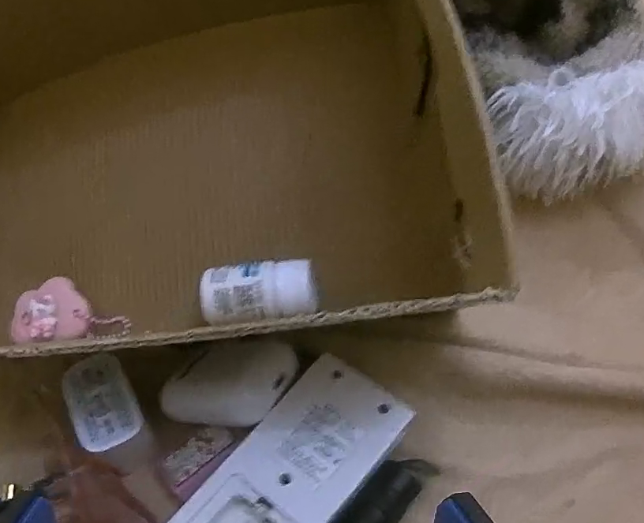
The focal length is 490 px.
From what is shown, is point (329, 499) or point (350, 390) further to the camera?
point (350, 390)

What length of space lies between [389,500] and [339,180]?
0.142 meters

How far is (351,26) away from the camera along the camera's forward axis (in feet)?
0.799

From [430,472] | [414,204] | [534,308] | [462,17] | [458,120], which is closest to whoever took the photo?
[458,120]

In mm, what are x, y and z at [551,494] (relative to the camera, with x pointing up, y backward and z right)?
(-84, -158, 93)

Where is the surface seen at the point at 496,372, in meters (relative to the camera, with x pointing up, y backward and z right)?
(-0.042, -0.186, 0.072)

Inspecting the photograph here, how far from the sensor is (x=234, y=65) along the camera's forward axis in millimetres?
247

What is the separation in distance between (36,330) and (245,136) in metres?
0.146

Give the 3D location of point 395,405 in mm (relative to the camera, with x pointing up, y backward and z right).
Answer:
(-52, -175, 28)

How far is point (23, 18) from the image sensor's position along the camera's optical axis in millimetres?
199

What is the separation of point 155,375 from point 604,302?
212mm

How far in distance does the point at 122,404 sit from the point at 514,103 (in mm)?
216

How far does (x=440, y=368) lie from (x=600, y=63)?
0.177 m

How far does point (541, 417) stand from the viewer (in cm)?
17.5

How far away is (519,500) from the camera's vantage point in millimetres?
159

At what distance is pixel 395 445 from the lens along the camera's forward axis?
0.563ft

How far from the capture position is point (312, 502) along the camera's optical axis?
0.153m

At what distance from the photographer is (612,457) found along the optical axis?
0.161 m

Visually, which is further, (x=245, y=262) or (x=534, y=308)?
(x=245, y=262)

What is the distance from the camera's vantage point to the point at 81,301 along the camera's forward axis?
0.736 ft

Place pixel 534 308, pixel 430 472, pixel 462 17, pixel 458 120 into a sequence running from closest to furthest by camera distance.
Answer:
pixel 458 120, pixel 430 472, pixel 534 308, pixel 462 17

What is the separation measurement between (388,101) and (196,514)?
0.669 ft

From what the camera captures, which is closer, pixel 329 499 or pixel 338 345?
pixel 329 499
